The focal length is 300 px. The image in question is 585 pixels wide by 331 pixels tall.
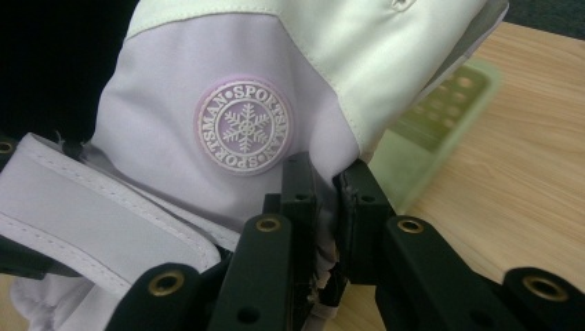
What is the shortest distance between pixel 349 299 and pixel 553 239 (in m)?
0.16

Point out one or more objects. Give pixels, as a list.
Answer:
- round snowflake badge (244, 124)

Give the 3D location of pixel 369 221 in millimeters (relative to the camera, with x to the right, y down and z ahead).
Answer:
(19, 14, 75)

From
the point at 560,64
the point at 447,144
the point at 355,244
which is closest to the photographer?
the point at 355,244

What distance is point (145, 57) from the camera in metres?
0.08

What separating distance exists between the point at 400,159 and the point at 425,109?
0.05 metres

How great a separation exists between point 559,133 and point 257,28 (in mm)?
301

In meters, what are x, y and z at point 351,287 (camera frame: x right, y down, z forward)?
(0.046, 0.095, 0.231)

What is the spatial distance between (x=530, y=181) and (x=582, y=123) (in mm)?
77

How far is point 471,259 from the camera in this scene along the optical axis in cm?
22.4

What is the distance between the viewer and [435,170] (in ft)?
0.67

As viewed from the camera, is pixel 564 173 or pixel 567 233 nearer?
pixel 567 233

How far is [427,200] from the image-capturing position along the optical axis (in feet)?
0.83

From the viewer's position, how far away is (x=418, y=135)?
28.4cm

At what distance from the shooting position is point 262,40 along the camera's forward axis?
3.19 inches

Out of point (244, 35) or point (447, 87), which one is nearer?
point (244, 35)

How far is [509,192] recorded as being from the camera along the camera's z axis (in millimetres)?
242

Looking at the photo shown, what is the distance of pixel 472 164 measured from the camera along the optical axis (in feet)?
0.86
